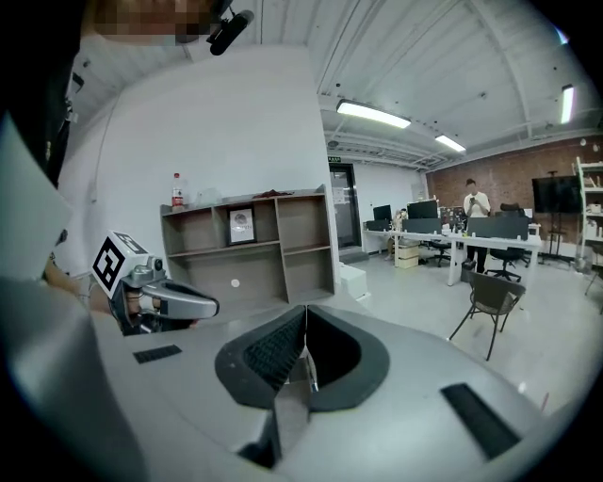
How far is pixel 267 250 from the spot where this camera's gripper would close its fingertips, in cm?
73.0

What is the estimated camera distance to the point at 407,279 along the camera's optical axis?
2145 mm

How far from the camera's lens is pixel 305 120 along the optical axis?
80.6 centimetres

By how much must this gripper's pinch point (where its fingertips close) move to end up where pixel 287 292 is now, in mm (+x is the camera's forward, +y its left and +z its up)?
(611, 84, -241)

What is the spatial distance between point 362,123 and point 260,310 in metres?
3.323

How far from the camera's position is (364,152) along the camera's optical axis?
3.486 meters

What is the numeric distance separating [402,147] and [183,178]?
14.426ft

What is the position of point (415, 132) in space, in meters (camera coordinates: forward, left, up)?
(2.273, -2.452, 2.331)

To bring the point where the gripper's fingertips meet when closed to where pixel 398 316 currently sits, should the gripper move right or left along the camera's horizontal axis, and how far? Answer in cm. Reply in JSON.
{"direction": "right", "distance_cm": 106.3}

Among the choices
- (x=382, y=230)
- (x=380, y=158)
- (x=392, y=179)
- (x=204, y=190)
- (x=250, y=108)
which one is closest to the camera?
(x=204, y=190)

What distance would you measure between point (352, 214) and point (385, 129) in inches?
88.85

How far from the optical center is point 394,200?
402.7 centimetres

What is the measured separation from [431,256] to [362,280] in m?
2.735

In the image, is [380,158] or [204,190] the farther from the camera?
[380,158]

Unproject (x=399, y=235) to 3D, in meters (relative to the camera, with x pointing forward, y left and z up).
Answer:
(2.594, -1.929, 0.014)

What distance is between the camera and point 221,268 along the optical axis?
76.7 cm

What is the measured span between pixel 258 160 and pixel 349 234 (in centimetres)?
348.2

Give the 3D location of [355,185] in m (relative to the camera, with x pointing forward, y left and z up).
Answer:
(3.787, -1.429, 1.434)

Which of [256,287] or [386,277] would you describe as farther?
[386,277]

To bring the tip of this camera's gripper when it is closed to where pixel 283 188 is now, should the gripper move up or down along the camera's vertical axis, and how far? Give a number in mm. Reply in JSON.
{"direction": "up", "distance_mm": 335}

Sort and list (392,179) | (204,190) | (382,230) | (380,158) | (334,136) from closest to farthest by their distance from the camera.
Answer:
1. (204,190)
2. (334,136)
3. (382,230)
4. (380,158)
5. (392,179)

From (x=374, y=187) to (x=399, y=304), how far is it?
3.436m

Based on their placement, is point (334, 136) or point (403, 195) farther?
point (403, 195)

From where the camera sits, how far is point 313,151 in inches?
32.60

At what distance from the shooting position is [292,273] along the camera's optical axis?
0.845m

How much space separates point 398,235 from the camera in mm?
2658

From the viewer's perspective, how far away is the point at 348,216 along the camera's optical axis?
384.1 cm
